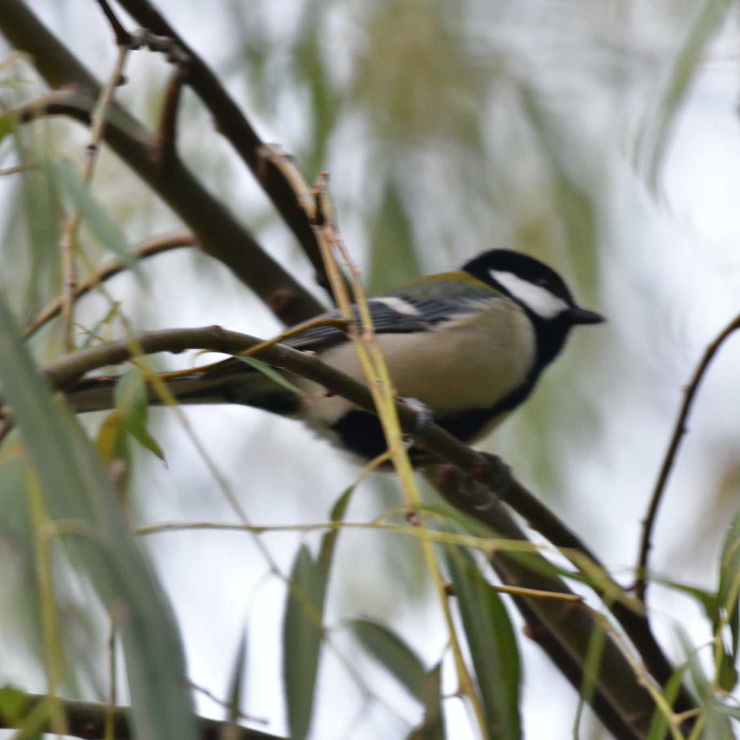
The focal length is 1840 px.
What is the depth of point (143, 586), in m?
0.30
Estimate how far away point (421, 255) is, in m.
0.55
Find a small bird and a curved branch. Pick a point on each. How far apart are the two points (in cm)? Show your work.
Small bird: pixel (420, 347), depth ≈ 52.0 cm
Curved branch: pixel (110, 272), depth ≈ 43.6 cm
Offset in the image plane ≈ 7.2 cm
Depth offset = 52.0 − 43.6 = 8.4 cm
Total distance = √(offset in the image plane² + depth offset²) = √(7.2² + 8.4²) = 11.1 cm
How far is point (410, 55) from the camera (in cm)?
56.3
